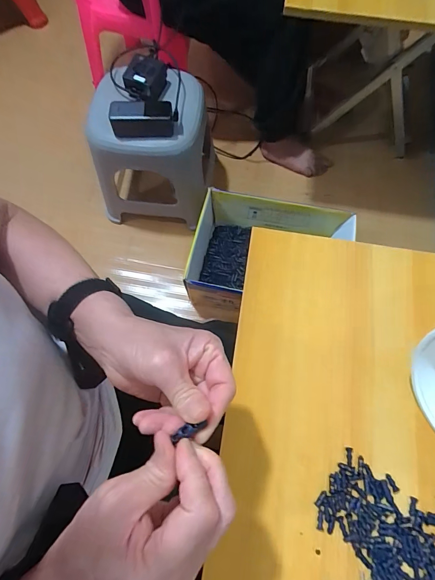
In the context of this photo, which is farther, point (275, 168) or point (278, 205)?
point (275, 168)

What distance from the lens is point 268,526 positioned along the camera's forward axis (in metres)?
0.328

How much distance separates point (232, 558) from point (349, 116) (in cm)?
131.6

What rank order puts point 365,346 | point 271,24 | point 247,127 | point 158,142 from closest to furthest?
point 365,346 < point 158,142 < point 271,24 < point 247,127

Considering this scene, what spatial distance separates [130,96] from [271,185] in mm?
515

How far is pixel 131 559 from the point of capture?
0.176 meters

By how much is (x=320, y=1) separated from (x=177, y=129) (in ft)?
1.377

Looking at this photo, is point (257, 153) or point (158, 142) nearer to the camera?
point (158, 142)

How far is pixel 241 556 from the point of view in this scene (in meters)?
0.320

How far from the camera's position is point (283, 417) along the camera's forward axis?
1.184 feet

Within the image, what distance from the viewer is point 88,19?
3.095 ft

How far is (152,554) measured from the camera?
6.79 inches

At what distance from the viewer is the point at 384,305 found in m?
0.414

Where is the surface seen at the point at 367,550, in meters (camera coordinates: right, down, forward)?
(0.144, 0.250, 0.319)

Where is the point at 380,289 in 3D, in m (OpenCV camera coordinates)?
(0.206, 0.000, 0.419)

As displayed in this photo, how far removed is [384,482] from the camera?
0.339 meters

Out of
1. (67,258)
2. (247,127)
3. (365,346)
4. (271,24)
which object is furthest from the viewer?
(247,127)

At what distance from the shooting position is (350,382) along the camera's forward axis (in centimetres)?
38.1

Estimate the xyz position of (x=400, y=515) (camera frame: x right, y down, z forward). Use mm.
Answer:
(182, 223, 330)

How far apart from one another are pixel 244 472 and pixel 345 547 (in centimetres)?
11.6

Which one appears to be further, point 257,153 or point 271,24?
point 257,153

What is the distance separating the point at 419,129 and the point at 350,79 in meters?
0.287

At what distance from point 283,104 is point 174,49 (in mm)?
402
